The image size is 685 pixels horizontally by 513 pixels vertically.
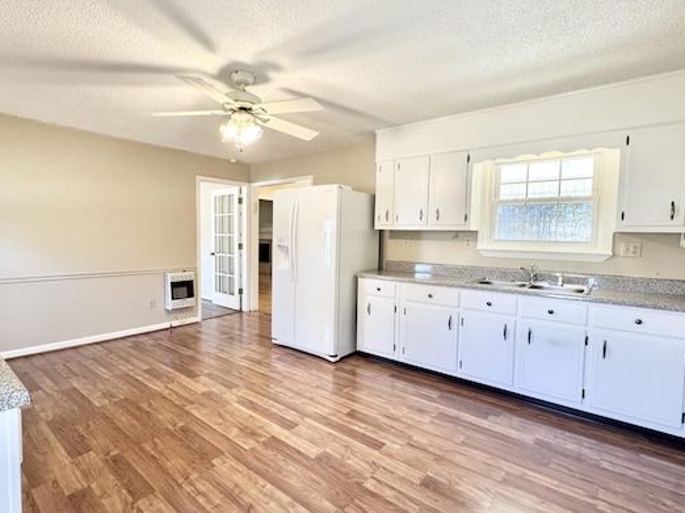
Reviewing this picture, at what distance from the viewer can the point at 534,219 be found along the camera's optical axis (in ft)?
10.6

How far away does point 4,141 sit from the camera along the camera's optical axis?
125 inches

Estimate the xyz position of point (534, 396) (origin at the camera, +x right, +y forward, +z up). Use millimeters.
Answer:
(1462, 2793, -1077)

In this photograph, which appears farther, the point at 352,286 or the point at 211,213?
the point at 211,213

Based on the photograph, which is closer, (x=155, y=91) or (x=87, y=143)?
(x=155, y=91)

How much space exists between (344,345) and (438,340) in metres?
0.98

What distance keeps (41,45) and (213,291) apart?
15.1 ft

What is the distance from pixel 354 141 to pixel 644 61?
2544mm

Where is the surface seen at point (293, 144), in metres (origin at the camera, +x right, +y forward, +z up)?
(-0.62, 4.31, 1.38)

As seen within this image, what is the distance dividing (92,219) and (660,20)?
4907 mm

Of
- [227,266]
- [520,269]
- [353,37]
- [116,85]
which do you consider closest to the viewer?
[353,37]

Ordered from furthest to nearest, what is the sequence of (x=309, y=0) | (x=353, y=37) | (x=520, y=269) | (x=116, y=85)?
(x=520, y=269), (x=116, y=85), (x=353, y=37), (x=309, y=0)

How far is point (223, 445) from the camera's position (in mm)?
2115

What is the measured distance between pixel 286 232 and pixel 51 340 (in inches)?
108

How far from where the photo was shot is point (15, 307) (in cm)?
330

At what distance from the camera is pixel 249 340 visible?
4155 mm

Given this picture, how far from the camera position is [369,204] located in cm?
390

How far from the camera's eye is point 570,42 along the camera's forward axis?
6.96 ft

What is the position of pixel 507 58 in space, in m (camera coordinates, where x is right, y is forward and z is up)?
(1.03, 2.29, 1.25)

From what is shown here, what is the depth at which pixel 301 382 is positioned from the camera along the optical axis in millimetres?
3054

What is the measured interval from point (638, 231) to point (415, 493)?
2417 millimetres

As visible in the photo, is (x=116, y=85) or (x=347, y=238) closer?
(x=116, y=85)

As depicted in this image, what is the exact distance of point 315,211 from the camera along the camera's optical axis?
3.58m
